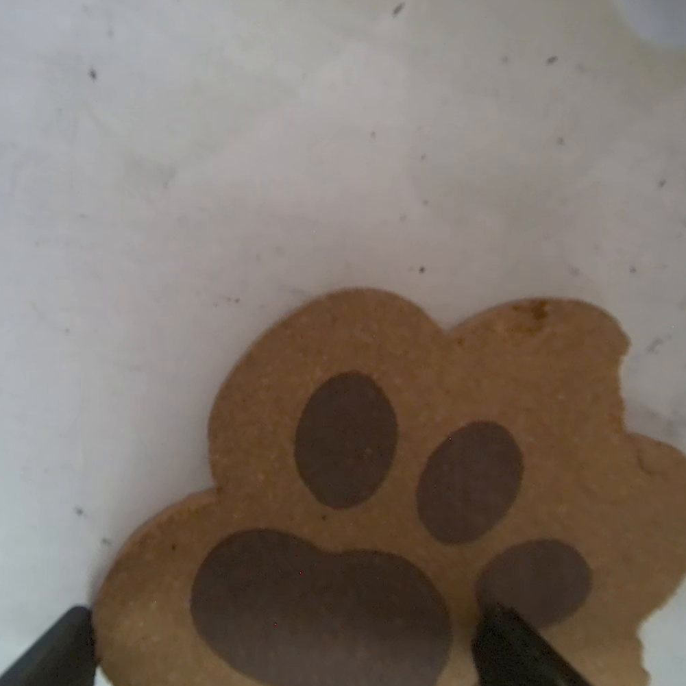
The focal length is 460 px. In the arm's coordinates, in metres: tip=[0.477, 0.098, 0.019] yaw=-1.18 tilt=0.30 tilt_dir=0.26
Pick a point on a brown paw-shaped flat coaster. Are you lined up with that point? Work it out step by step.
Brown paw-shaped flat coaster: pixel (462, 360)
Where the gripper would land: (281, 627)
Gap right in the image ~ 0.035 m
Gap up in the image ~ 0.051 m
Image right, in the arm's axes = (cos(yaw), sin(yaw)) = (cos(-1.18), sin(-1.18)) = (0.381, -0.925)
Image up, in the arm's axes = (-sin(yaw), cos(yaw)) = (0.925, 0.381)
Move = gap right * image right + gap up * image up = 0.035 * (0.381, -0.925) + 0.051 * (0.925, 0.381) = (0.061, -0.013) m
Goal = tip + move = (0.477, 0.098) + (0.061, -0.013) = (0.538, 0.085) m
Length of the move = sqrt(0.061**2 + (-0.013)**2) = 0.062 m
Lined up (within 0.02 m)? 0.062 >= 0.02, so no
